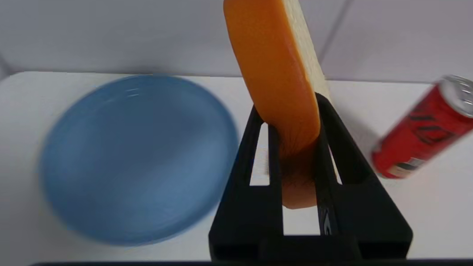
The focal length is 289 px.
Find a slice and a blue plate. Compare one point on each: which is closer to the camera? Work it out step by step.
Slice: at (277, 60), depth ≈ 10.1 cm
Blue plate: at (132, 154), depth ≈ 32.8 cm
Compare the depths: 10.1 < 32.8
Answer: slice
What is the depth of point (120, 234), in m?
0.276
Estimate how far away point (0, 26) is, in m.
0.314
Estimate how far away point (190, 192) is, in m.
0.315
